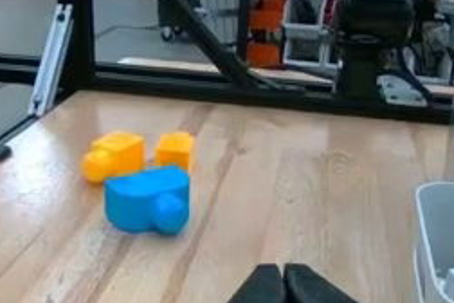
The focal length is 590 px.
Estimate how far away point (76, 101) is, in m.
0.727
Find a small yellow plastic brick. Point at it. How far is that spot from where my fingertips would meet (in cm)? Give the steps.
Where the fingertips would meet: pixel (277, 286), depth ≈ 10.9 cm
Small yellow plastic brick: pixel (116, 157), depth ≈ 52.0 cm
Forward = object depth - fingertip depth = 52.0 - 10.9 = 41.1 cm
Right of the fingertips ≈ -10.3 cm
Down from the fingertips ≈ -4.4 cm
Distance = √(forward² + right² + down²) = √(41.1² + (-10.3)² + (-4.4)²) = 42.6 cm
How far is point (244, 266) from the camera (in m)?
0.415
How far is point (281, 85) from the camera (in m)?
0.777
